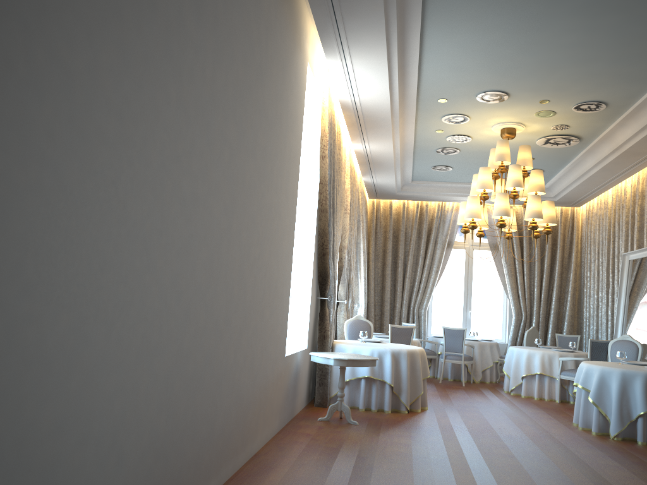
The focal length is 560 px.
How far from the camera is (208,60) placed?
332 cm

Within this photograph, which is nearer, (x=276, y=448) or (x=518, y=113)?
(x=276, y=448)

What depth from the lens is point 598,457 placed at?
5.68 m

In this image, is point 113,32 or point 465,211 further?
point 465,211

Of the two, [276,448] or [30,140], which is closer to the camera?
[30,140]

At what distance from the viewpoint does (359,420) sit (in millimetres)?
6687

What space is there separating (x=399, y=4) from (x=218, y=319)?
3.50 meters

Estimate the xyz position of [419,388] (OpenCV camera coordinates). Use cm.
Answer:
(131, 198, 760)

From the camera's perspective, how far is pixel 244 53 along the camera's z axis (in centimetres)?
401

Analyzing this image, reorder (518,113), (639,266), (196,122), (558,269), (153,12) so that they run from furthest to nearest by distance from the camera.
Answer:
(558,269)
(639,266)
(518,113)
(196,122)
(153,12)

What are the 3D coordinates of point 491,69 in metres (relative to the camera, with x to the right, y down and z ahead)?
(2.03, -2.10, 6.79)

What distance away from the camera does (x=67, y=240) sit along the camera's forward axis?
2.03 metres

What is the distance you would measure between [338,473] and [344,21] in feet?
13.4

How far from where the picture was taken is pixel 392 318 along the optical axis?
1365 cm

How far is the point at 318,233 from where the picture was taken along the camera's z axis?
7.69 metres

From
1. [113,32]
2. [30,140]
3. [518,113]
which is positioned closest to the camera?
[30,140]

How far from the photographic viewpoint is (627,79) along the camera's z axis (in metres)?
6.80

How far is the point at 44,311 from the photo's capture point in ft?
6.32

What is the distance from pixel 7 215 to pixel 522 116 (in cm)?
785

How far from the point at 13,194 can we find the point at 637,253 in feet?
32.5

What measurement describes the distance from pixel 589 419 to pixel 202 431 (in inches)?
220

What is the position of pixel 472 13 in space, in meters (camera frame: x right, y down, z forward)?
(1.49, -2.28, 5.58)

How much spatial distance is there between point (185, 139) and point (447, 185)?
34.2 feet
